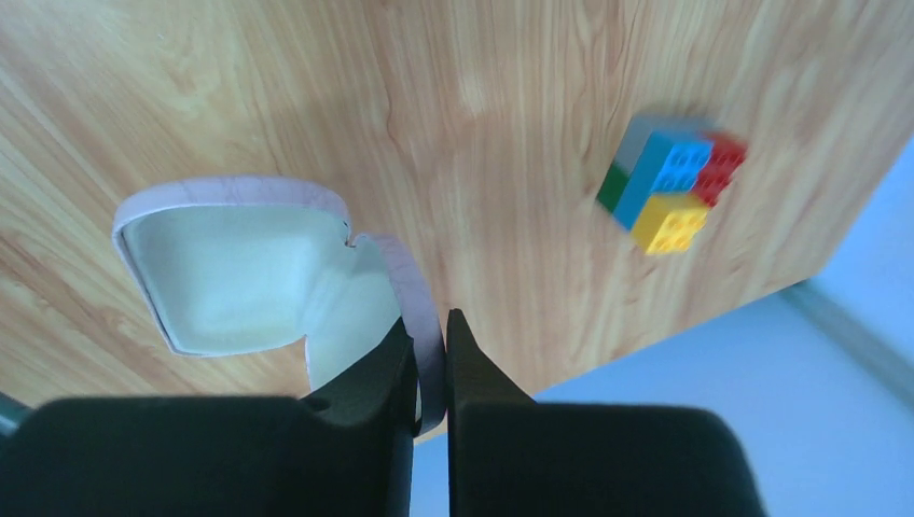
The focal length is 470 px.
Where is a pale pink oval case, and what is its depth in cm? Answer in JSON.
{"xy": [255, 277], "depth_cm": 17.0}
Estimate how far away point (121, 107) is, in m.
0.186
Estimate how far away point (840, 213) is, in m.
0.468
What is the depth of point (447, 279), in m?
0.325
